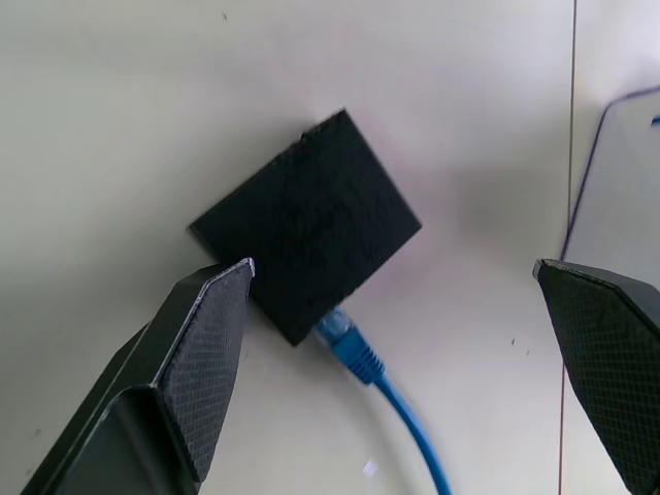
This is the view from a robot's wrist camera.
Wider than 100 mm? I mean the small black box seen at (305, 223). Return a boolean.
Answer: false
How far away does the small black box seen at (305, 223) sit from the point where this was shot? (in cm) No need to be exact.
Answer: Approximately 11 cm.
